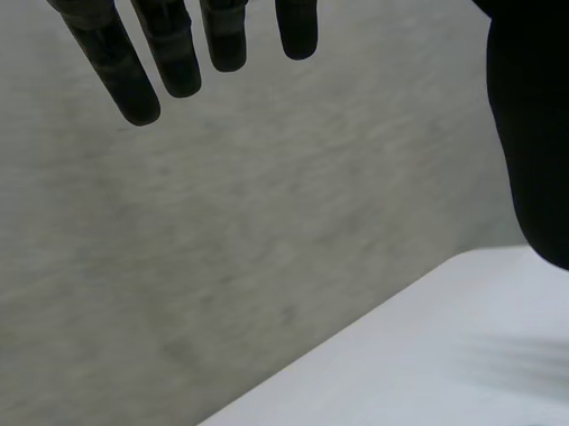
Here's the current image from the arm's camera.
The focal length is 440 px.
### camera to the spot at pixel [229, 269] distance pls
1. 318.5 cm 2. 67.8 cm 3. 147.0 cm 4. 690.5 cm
2. 67.8 cm

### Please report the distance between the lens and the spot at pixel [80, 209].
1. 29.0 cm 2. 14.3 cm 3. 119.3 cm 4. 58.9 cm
4. 58.9 cm

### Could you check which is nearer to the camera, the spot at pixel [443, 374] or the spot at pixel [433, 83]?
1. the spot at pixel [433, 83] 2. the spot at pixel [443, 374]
2. the spot at pixel [443, 374]

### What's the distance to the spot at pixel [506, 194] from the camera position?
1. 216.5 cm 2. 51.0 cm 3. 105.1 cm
3. 105.1 cm

